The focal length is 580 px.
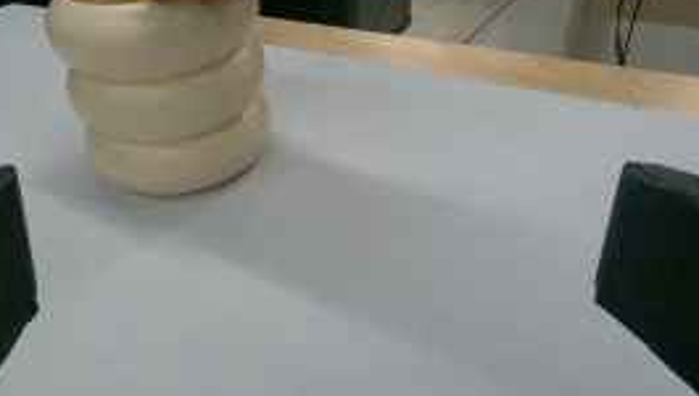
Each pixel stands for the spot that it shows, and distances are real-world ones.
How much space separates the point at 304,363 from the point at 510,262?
3.82 inches

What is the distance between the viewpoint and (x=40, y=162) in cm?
31.9

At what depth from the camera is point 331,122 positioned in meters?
0.347

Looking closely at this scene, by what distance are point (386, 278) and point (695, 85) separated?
11.66 inches

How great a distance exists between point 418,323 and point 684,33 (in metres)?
1.422

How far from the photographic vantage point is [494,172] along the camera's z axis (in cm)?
30.0

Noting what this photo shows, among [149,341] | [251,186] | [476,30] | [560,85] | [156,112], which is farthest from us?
[476,30]

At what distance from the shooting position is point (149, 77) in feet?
0.814

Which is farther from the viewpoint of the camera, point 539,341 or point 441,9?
point 441,9

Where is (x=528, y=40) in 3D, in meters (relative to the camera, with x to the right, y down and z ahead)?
(0.666, -0.593, 2.260)

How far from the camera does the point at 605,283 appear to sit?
95 mm

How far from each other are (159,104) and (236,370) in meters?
0.126

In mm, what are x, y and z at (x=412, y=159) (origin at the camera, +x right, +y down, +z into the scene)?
(33, -20, 313)

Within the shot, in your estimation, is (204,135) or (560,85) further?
(560,85)

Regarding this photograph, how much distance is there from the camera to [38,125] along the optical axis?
35.5 cm

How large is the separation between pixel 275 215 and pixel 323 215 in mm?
23

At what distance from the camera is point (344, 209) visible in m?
0.278

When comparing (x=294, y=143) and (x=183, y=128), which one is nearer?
(x=183, y=128)

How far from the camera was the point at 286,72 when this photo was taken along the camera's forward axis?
0.407 metres

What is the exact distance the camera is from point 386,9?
209.7 cm

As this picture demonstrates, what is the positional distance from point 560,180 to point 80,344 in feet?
0.757

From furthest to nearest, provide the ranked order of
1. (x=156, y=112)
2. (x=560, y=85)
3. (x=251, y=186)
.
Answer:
1. (x=560, y=85)
2. (x=251, y=186)
3. (x=156, y=112)

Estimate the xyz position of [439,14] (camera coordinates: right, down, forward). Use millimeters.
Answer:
(378, -793, 2542)
